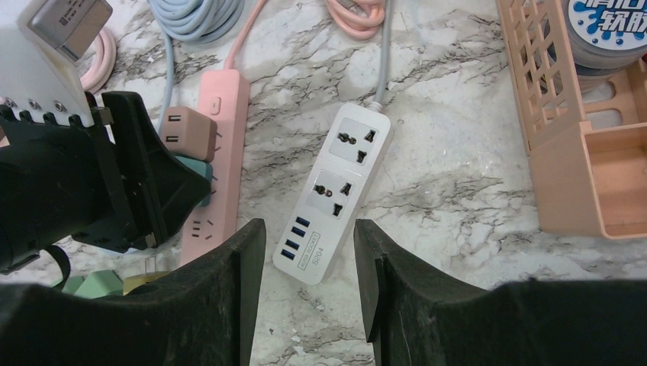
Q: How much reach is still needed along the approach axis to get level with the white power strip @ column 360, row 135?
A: Roughly 13.2cm ahead of the tips.
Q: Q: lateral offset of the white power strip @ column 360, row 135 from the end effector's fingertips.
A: 3.8cm to the right, more or less.
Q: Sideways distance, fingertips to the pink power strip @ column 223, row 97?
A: My estimate is 9.1cm to the left.
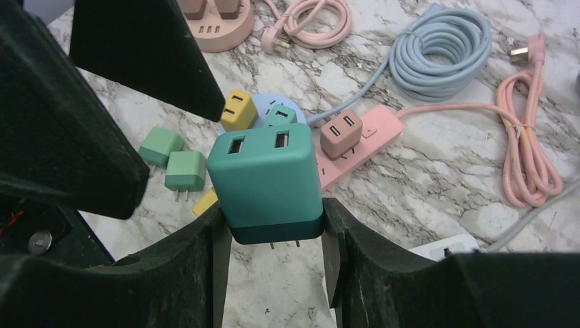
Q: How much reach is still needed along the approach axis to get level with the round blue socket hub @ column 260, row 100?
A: Roughly 21.9cm ahead of the tips.
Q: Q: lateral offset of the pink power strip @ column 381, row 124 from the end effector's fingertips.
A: 11.3cm to the right, more or less.
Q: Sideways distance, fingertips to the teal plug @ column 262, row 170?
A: My estimate is 0.4cm to the left.
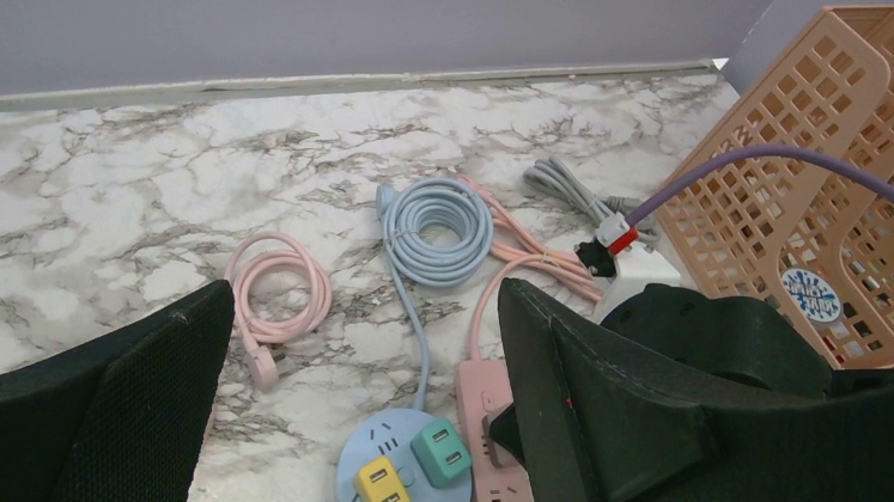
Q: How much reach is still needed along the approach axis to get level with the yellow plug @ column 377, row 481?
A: Roughly 1.3cm ahead of the tips.
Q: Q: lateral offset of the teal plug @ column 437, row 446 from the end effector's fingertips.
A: 4.2cm to the right, more or less.
